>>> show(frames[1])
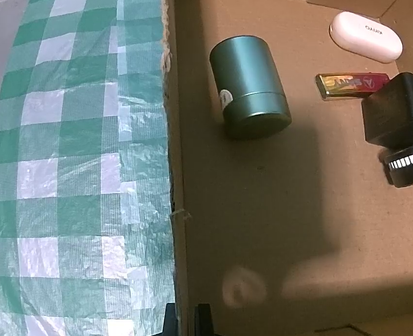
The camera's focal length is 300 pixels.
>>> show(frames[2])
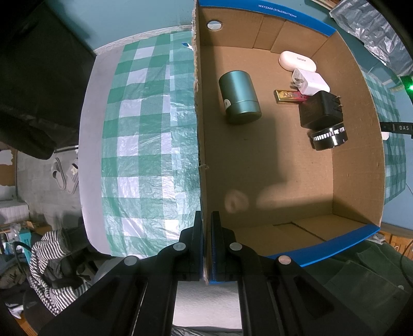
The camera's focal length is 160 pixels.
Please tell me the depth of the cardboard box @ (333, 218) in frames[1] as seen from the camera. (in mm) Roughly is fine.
Approximately 206 mm.
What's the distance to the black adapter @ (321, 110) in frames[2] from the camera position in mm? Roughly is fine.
Approximately 148 mm.
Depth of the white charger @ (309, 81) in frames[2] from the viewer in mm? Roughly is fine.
Approximately 168 mm.
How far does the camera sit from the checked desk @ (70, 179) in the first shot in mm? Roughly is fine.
Approximately 200 mm.
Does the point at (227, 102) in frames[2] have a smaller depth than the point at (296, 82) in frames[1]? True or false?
True.
